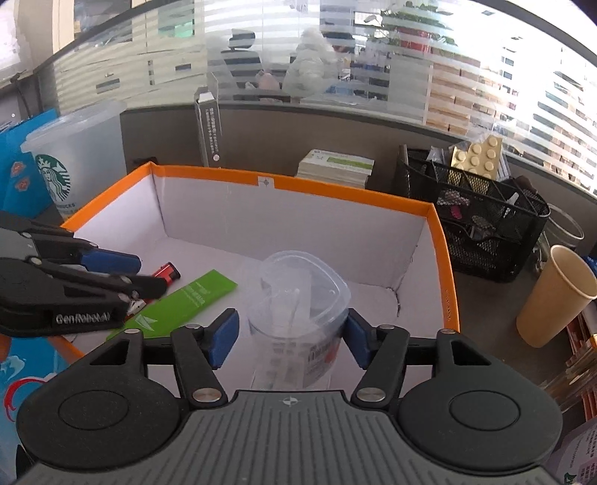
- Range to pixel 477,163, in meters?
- 0.293 m
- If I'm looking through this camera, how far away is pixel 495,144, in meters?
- 0.273 m
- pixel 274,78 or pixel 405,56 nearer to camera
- Pixel 405,56
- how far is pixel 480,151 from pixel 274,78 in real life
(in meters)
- 0.305 m
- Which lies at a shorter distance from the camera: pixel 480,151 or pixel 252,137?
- Pixel 480,151
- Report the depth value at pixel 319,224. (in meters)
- 0.247 m
